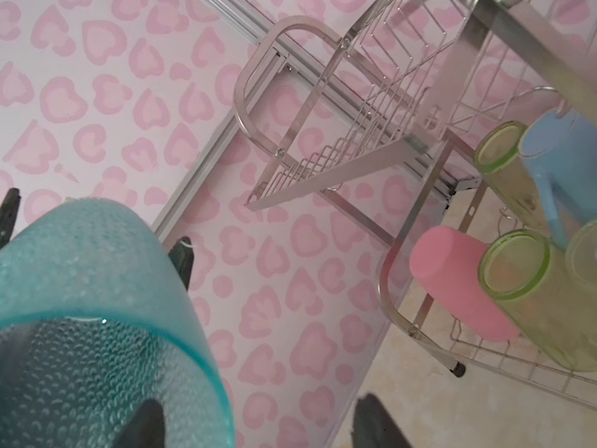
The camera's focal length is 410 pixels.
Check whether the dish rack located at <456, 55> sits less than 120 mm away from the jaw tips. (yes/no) no
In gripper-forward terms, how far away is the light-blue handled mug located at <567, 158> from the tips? 0.255 m
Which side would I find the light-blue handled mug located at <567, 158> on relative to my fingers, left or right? right
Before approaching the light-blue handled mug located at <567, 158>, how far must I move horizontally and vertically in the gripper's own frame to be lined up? right by 0.267 m / down by 0.050 m
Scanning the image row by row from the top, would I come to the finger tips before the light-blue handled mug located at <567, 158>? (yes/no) no
